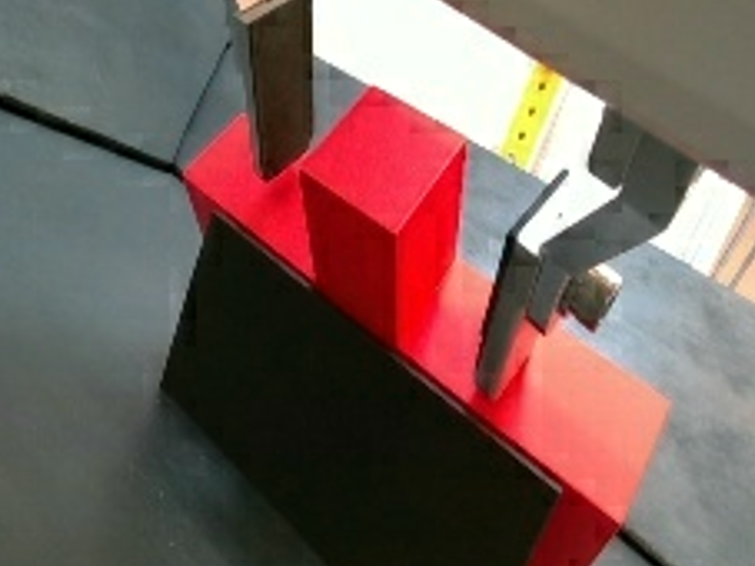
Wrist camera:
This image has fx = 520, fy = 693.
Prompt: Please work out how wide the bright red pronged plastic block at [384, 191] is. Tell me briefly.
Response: Roughly 4.5 cm.

